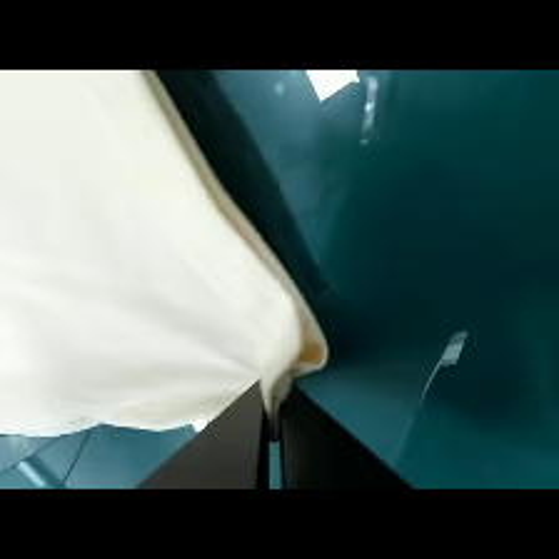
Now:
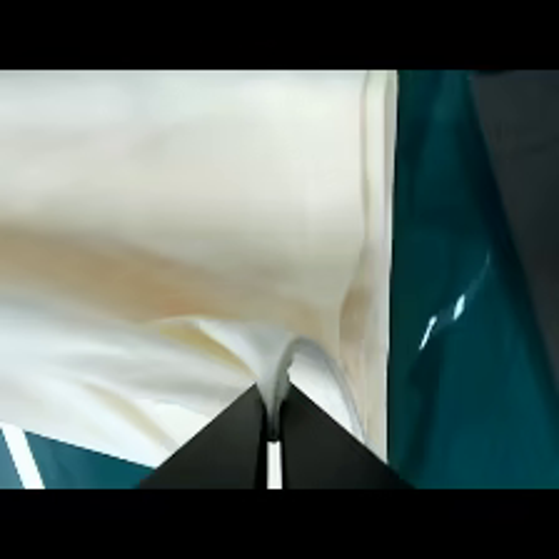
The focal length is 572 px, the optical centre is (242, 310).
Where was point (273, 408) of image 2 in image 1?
on the gripper
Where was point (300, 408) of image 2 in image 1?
on the gripper
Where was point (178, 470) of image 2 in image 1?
on the gripper
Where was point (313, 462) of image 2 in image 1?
on the gripper
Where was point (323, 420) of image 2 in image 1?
on the gripper
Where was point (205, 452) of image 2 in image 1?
on the gripper
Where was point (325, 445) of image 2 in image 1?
on the gripper
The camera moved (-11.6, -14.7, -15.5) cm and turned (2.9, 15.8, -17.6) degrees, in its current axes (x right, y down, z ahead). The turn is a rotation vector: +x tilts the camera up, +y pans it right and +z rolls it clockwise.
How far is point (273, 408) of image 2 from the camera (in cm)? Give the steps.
In image 1: it moves with the camera, so can't triangulate
Depth by eye ~ 14.5 cm
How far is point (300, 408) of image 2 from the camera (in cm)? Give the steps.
In image 1: it moves with the camera, so can't triangulate
Depth by eye ~ 14.3 cm
